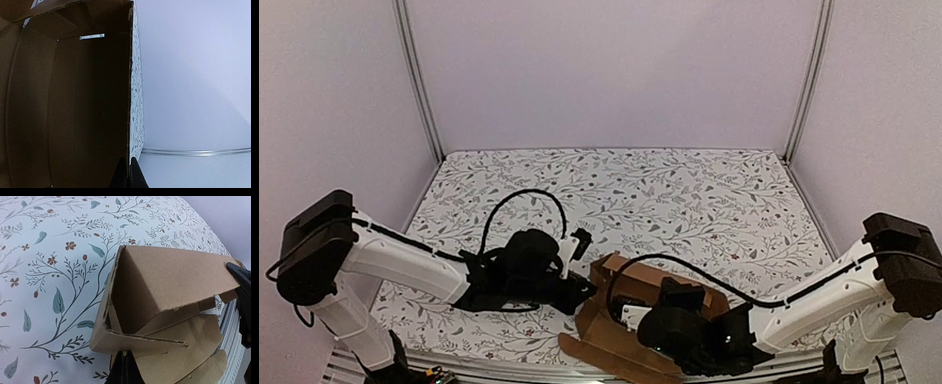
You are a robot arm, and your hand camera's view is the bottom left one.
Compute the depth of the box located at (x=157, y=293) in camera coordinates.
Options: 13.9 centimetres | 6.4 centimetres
6.4 centimetres
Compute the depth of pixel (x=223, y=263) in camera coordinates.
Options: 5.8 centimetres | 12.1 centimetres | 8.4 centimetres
12.1 centimetres
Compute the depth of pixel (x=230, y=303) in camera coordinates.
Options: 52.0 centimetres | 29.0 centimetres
29.0 centimetres
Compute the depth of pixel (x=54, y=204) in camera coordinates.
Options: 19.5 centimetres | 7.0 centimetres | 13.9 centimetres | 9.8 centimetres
19.5 centimetres
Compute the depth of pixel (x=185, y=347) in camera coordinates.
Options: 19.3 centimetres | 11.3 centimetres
19.3 centimetres
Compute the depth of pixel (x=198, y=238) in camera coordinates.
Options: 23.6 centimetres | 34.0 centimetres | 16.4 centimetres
34.0 centimetres
